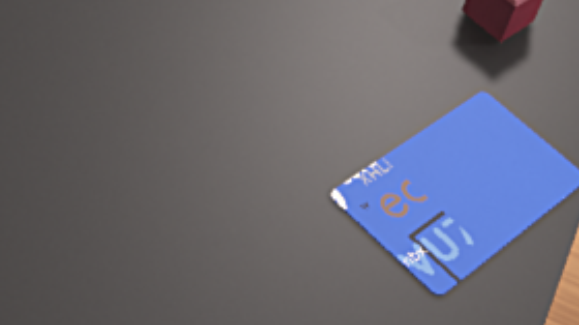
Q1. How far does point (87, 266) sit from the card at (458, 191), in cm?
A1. 13.4 cm.

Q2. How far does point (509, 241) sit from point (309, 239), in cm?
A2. 7.2 cm.

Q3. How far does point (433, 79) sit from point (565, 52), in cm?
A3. 6.3 cm.

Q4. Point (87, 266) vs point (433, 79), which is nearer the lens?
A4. Point (87, 266).

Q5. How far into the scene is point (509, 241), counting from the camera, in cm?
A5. 37.9 cm.

